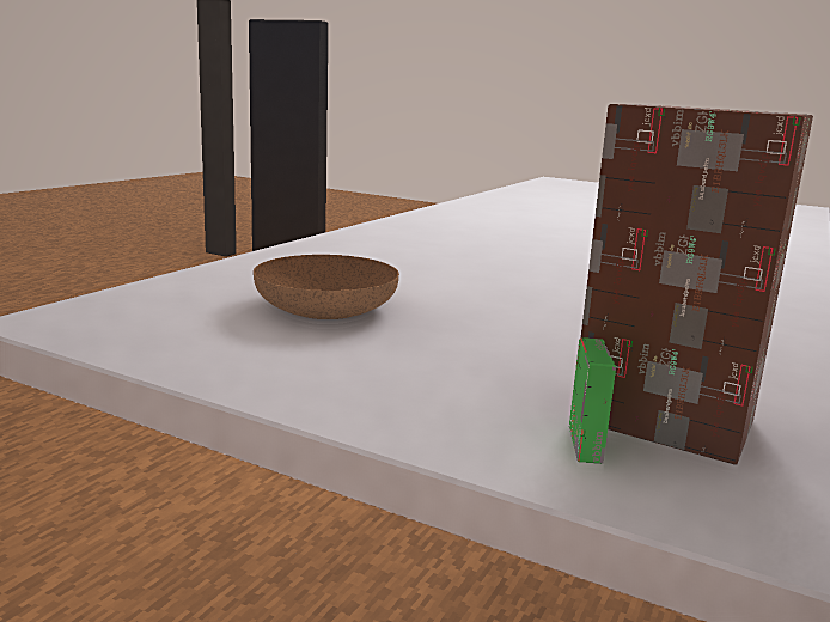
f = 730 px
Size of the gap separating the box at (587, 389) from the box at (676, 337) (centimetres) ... 0.5 cm
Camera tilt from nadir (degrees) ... 73 deg
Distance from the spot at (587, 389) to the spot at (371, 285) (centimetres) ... 29.5 cm
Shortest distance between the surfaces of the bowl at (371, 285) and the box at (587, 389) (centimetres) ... 19.3 cm
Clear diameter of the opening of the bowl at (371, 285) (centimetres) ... 11.1 cm
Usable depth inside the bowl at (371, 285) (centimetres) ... 2.8 cm
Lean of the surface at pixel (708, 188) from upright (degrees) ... 0 deg
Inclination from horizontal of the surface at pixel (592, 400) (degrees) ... 90 deg
